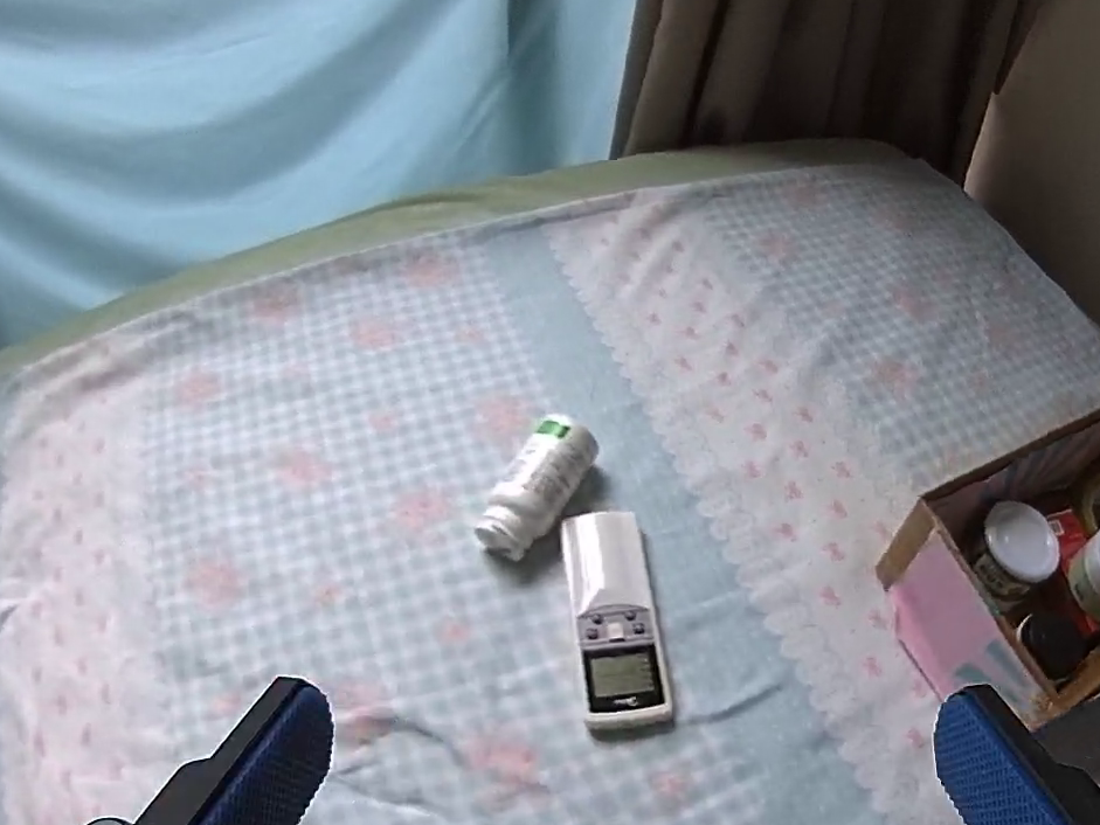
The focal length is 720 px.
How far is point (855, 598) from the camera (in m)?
0.514
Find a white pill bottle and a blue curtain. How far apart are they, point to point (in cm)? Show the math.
White pill bottle: at (538, 484), depth: about 50.0 cm
Blue curtain: at (167, 60), depth: about 64.2 cm
Offset in the image plane: about 73.9 cm
Depth offset = 64.2 - 50.0 = 14.2 cm
Total distance = sqrt(offset in the image plane^2 + depth offset^2) = sqrt(73.9^2 + 14.2^2) = 75.3 cm
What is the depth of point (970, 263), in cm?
76.7
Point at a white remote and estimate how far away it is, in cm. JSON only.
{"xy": [616, 619], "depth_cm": 47.5}
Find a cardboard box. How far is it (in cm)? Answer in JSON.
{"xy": [939, 604], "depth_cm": 45.0}
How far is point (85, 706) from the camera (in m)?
0.399
